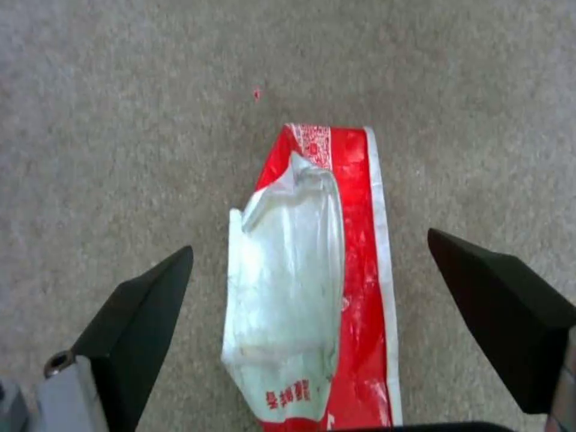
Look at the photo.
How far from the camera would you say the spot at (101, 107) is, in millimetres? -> 190 millimetres
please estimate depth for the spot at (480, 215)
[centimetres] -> 21 centimetres
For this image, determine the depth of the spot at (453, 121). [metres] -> 0.22 metres
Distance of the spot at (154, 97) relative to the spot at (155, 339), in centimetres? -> 14 centimetres
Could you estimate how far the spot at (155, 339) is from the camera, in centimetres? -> 9 centimetres
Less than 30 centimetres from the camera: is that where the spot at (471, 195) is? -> yes
